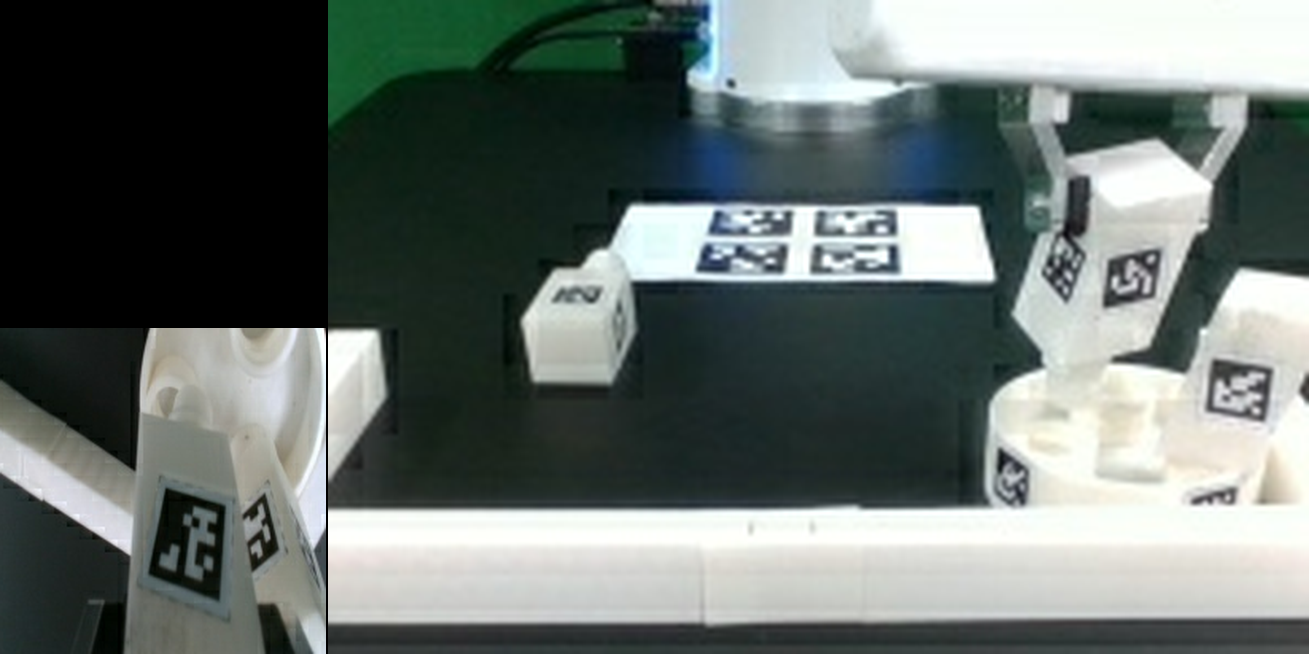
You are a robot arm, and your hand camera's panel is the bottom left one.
Can you tell if the surface at x=325, y=376 is closer to the camera than the border rail at x=54, y=454? Write 1 for yes and 0 for no.
Answer: 1
depth check: the surface at x=274, y=521 beyond the surface at x=278, y=379? Write 1 for yes and 0 for no.
Answer: 0
Which of the surface at x=278, y=503 or the surface at x=47, y=554 is the shorter distance from the camera? Reply in plain English.
Answer: Between the surface at x=278, y=503 and the surface at x=47, y=554, the one that comes first in depth is the surface at x=278, y=503.
Measure how far the seat at x=253, y=375 and the border rail at x=54, y=454 are from each other. Answer in m. Round it. Reply in plain English.
Answer: The seat at x=253, y=375 and the border rail at x=54, y=454 are 0.13 m apart.
which one is more distant the surface at x=135, y=352 or the seat at x=253, y=375
Reply in plain English.
Answer: For the surface at x=135, y=352 versus the seat at x=253, y=375, the deeper object is the surface at x=135, y=352.
Tell me the distance from the viewpoint to the surface at x=325, y=543. Answer in m. Round it. Reply in plain English.
Answer: Judging by eye, the surface at x=325, y=543 is 0.19 m from the camera.
If you stretched a string from the surface at x=278, y=503 straight to the surface at x=278, y=379, how long would it be? Answer in m. Round it. Reply in plain English.
Answer: The surface at x=278, y=503 and the surface at x=278, y=379 sit about 0.05 m from each other.
The surface at x=47, y=554 to the surface at x=325, y=543, how far? Answer in m. Round it. Reply in plain English.
Answer: The distance separating the surface at x=47, y=554 and the surface at x=325, y=543 is roughly 0.24 m.
